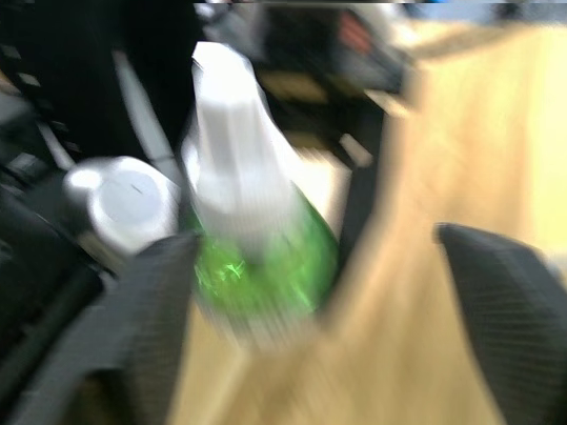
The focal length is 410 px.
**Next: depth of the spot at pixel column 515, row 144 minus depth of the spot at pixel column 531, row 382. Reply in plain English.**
Subtracting the depth of the spot at pixel column 531, row 382 from that of the spot at pixel column 515, row 144 gives 230 mm.

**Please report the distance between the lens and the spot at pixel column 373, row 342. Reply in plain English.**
The photo places the spot at pixel column 373, row 342 at a depth of 212 mm.

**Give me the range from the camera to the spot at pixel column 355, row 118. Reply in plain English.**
From the lens, the spot at pixel column 355, row 118 is about 150 mm away.

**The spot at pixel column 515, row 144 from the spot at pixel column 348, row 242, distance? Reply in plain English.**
The vector from the spot at pixel column 515, row 144 to the spot at pixel column 348, row 242 has a length of 233 mm.

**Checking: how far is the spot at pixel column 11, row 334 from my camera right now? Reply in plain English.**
The depth of the spot at pixel column 11, row 334 is 291 mm.

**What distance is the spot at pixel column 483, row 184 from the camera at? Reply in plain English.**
From the viewpoint of this photo, the spot at pixel column 483, row 184 is 275 mm away.

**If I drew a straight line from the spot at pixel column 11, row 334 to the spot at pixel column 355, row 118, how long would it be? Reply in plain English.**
The direct distance between the spot at pixel column 11, row 334 and the spot at pixel column 355, row 118 works out to 287 mm.

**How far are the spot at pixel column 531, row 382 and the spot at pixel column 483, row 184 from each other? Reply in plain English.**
Measured point to point, the spot at pixel column 531, row 382 and the spot at pixel column 483, row 184 are 233 mm apart.

